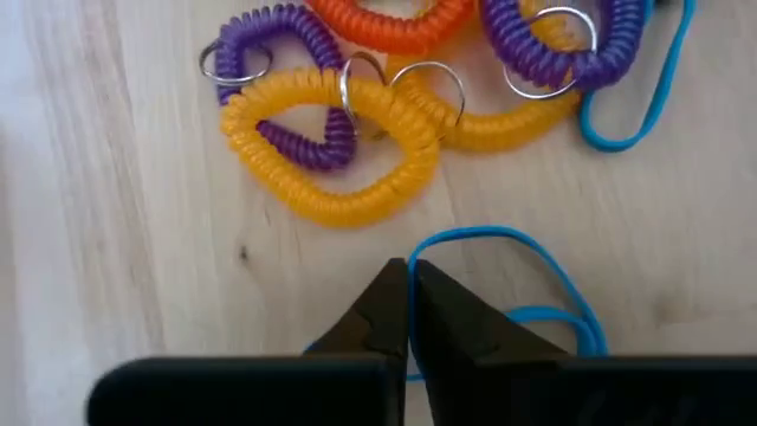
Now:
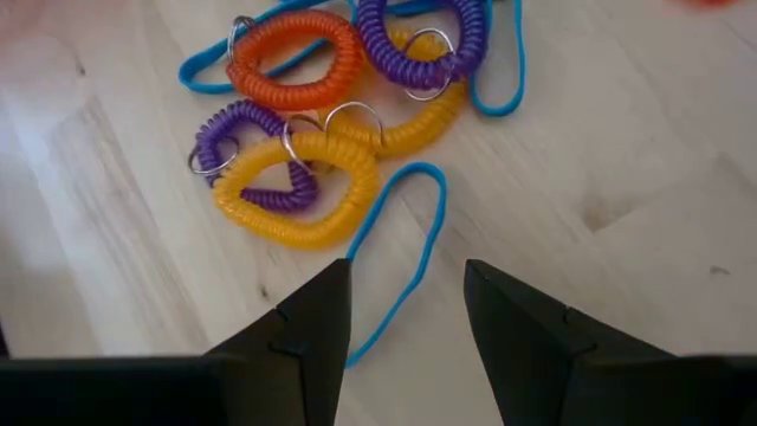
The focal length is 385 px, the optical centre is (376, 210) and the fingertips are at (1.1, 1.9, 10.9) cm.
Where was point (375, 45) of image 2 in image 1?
[498, 4]
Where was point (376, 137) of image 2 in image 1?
[451, 119]
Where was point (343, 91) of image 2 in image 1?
[433, 45]
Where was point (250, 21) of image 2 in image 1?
out of view
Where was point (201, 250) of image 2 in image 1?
[181, 173]
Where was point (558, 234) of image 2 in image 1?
[620, 313]
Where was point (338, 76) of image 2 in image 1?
[437, 23]
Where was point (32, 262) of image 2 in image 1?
out of view
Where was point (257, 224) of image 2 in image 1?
[267, 171]
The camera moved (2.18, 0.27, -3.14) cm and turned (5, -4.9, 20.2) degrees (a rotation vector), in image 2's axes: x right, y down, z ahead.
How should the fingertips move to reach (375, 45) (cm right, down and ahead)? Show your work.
Same point in image 1: (498, 4)
Lens distortion: small
Corrected for the turn = (498, 4) rotated by (-5, 4.9, -20.2) degrees = (456, 7)
Disparity in x = 456 − 375 = 81 px
Pixels from centre = 456 − 376 = 80 px
Depth = (focal length × move right − pixels from centre × move ahead) ÷ disparity = (385 × 2.18 − 80 × (-3.14)) ÷ 81 = (839.3 − (-251.2)) ÷ 81 = 1090.5 ÷ 81 = 13.5 cm
Right of the camera = (x − centre x) × depth ÷ focal length = (375 − 376) × 13.5 ÷ 385 = 0.0 cm
Down from the camera = (y − centre y) × depth ÷ focal length = (45 − 210) × 13.5 ÷ 385 = -5.8 cm
From the fingertips = (right, down, depth) − fingertips = (0.0, -5.8, 13.5) − (1.1, 1.9, 10.9) = (-1.1, -7.7, 2.6) cm
Between the fingers? no
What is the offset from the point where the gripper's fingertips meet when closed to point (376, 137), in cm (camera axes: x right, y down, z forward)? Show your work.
Same point in image 1: (451, 119)
Lens distortion: small
Corrected for the turn = (451, 119) rotated by (-5, 4.9, -20.2) degrees = (453, 126)
Disparity in x = 453 − 376 = 77 px
Pixels from centre = 453 − 376 = 77 px
Depth = (focal length × move right − pixels from centre × move ahead) ÷ disparity = (385 × 2.18 − 77 × (-3.14)) ÷ 77 = (839.3 − (-241.78)) ÷ 77 = 1081.08 ÷ 77 = 14.0 cm
Right of the camera = (x − centre x) × depth ÷ focal length = (376 − 376) × 14.0 ÷ 385 = 0.0 cm
Down from the camera = (y − centre y) × depth ÷ focal length = (137 − 210) × 14.0 ÷ 385 = -2.7 cm
From the fingertips = (right, down, depth) − fingertips = (0.0, -2.7, 14.0) − (1.1, 1.9, 10.9) = (-1.1, -4.6, 3.1) cm
Between the fingers? no
